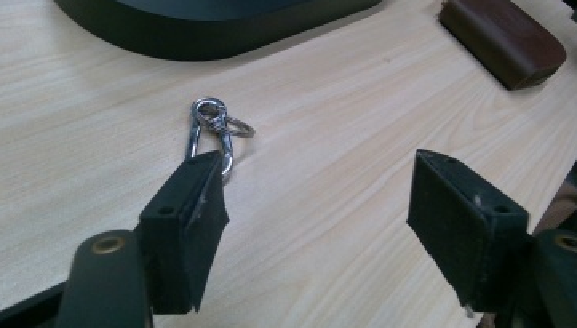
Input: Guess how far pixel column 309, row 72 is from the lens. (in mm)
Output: From the viewpoint of this photo, pixel column 309, row 72 is 226 mm away.
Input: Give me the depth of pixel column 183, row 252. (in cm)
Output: The camera sees pixel column 183, row 252 at a depth of 6.9 cm.
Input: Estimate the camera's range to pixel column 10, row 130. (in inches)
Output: Pixel column 10, row 130 lies at roughly 5.7 in from the camera.
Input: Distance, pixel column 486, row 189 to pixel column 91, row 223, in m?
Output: The real-world distance between pixel column 486, row 189 and pixel column 91, row 223 is approximately 0.139 m.
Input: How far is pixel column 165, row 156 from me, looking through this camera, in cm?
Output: From the viewpoint of this photo, pixel column 165, row 156 is 16.4 cm away.
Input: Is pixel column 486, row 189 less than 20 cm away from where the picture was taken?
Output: Yes.
